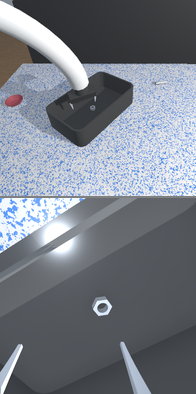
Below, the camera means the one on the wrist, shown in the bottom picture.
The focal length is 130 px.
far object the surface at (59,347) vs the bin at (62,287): surface at (59,347)
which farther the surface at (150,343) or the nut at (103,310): surface at (150,343)
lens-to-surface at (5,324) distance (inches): 6
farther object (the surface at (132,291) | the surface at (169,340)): surface at (169,340)
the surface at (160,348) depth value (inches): 7
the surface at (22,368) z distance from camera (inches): 7
